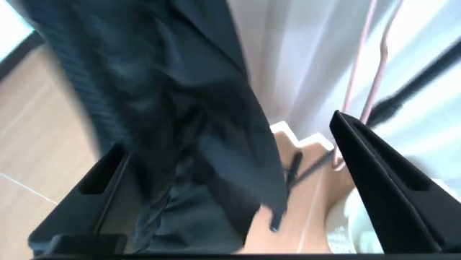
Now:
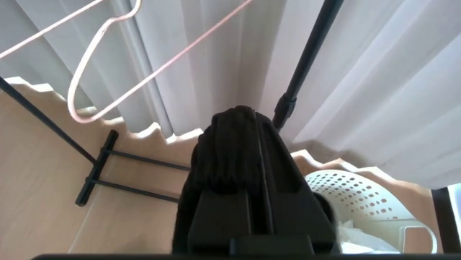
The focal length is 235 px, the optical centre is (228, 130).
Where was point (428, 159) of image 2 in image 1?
out of view
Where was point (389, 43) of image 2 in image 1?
out of view
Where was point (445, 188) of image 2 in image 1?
out of view
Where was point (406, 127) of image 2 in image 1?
out of view
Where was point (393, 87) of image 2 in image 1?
out of view
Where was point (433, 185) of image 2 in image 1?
out of view
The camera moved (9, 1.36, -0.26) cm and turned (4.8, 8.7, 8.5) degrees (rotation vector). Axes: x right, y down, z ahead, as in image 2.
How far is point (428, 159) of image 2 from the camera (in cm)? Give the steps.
Match in image 1: out of view, so can't triangulate
Estimated depth ≈ 102.0 cm
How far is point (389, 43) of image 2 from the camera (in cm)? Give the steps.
Match in image 1: out of view, so can't triangulate
Estimated depth ≈ 59.5 cm
